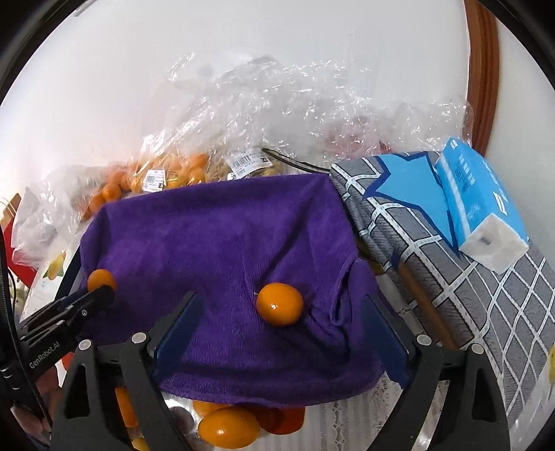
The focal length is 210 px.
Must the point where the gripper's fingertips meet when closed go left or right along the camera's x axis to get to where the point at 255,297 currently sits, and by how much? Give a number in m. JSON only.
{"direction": "left", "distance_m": 0.022}

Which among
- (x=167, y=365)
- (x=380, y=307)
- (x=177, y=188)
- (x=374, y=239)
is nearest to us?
(x=167, y=365)

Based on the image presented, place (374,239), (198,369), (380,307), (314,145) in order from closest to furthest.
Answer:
1. (380,307)
2. (198,369)
3. (374,239)
4. (314,145)

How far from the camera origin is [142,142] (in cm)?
32.7

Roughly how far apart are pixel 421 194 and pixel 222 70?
0.345m

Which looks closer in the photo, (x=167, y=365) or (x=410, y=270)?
(x=167, y=365)

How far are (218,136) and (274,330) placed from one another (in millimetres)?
282

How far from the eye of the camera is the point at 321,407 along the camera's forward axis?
0.362ft

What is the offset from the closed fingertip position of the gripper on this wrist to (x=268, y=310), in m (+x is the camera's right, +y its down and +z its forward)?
(-0.010, 0.014, 0.010)

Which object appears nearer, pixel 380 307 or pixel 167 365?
pixel 167 365

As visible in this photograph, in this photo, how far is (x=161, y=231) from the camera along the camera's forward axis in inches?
9.28

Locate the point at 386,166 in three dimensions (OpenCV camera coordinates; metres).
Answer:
(0.116, -0.078, 0.208)

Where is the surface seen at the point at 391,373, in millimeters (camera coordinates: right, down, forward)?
(44, 55, 64)

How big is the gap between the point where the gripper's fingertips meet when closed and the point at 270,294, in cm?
1.7

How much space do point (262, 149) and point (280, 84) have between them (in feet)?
0.400

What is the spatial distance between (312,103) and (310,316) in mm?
302

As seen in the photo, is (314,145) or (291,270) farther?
(314,145)

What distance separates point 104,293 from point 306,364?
17.8cm

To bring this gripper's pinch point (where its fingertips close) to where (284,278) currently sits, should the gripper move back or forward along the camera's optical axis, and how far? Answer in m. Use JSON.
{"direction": "forward", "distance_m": 0.048}

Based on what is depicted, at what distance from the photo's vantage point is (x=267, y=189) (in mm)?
232

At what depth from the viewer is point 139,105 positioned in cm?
28.1

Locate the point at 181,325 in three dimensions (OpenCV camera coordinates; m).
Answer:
(-0.043, 0.039, 0.080)

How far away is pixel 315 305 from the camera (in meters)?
0.156

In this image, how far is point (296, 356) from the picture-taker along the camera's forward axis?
0.133 meters

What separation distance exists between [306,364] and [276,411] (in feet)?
0.137

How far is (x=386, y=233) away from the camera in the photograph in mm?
158

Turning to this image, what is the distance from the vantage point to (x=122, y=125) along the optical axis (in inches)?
11.81
